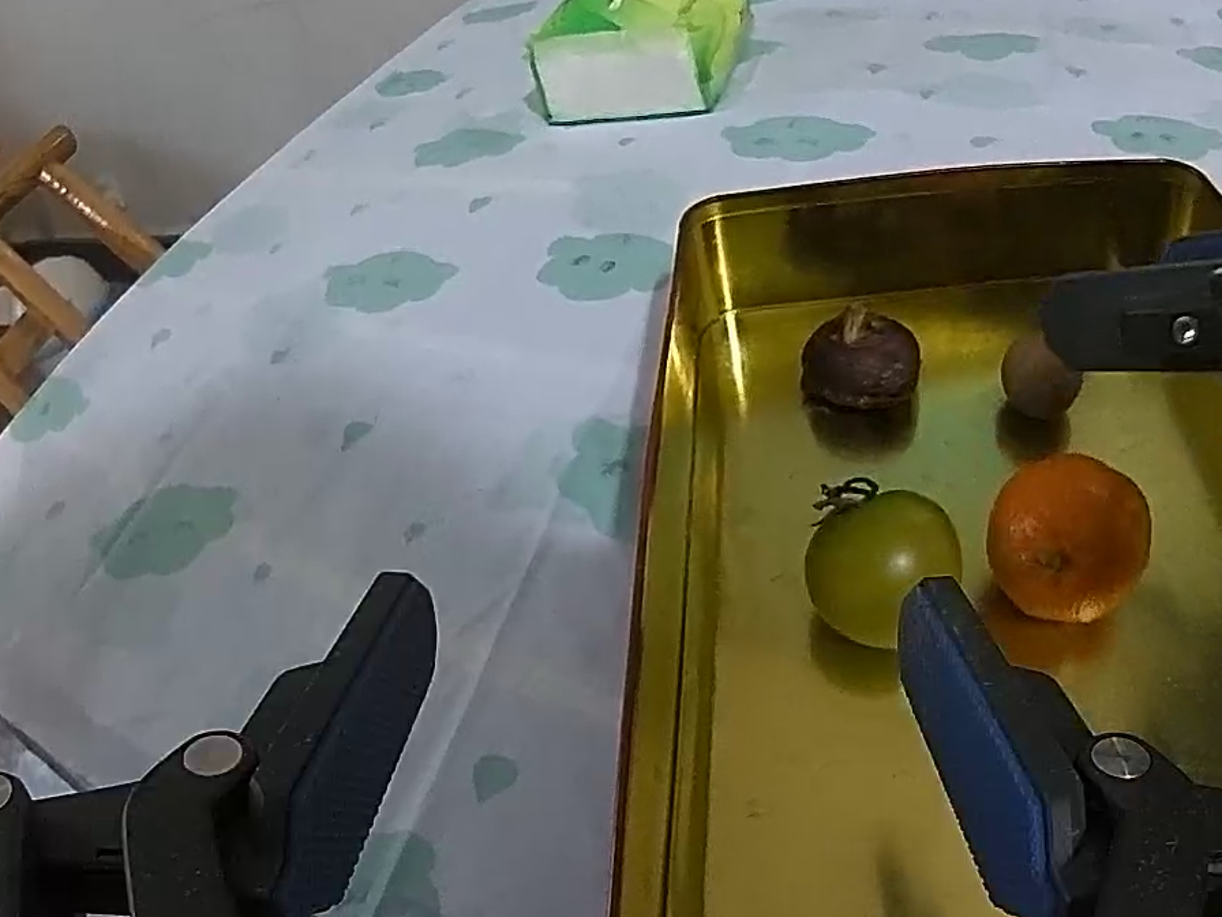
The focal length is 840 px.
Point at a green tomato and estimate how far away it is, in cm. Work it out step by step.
Pixel: (877, 562)
Opposite edges: (858, 644), (902, 491)
Apparent span = √((902 - 858)² + (644 - 491)²) = 159 px
Physical span ≈ 3.6 cm
Depth = focal length × physical span / apparent span = 840 × 3.6 / 159 = 19.0 cm
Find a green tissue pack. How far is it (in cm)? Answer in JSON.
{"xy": [645, 42], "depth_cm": 40.4}
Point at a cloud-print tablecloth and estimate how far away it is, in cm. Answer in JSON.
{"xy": [332, 315], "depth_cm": 34.8}
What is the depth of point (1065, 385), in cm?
22.0
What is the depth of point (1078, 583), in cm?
16.9
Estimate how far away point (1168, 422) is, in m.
0.220
